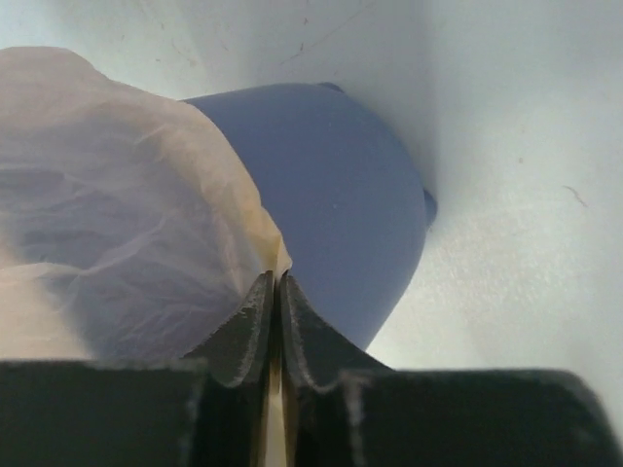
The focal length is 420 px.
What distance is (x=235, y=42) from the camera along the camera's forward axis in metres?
0.38

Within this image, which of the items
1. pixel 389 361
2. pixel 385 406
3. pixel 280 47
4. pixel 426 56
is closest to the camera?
pixel 385 406

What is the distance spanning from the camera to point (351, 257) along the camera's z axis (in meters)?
0.23

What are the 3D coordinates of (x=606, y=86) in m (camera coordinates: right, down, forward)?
(0.165, -0.083, 0.246)

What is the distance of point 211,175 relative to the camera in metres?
0.15

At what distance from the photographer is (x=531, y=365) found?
34.5 centimetres

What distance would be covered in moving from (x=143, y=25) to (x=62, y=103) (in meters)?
0.36

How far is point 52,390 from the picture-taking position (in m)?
0.03

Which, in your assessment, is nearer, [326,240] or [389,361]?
[326,240]

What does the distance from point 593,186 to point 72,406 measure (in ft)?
1.01

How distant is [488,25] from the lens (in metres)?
0.27

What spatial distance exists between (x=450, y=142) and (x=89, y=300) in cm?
26.4

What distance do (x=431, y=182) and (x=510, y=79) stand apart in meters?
0.09

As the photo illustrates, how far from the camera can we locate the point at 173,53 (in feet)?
1.41

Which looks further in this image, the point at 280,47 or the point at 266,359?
the point at 280,47

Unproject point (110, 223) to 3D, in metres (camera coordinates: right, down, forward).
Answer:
(-0.065, -0.003, 0.131)

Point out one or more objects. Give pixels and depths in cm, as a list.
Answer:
- bag [59,195]: 12.8 cm
- bin [331,185]: 22.9 cm

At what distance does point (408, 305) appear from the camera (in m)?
0.39
